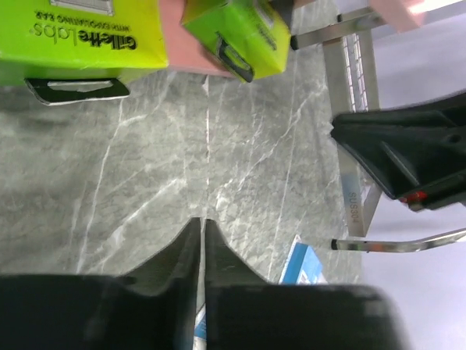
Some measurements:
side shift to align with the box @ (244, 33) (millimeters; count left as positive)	-29
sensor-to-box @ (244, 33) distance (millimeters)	261
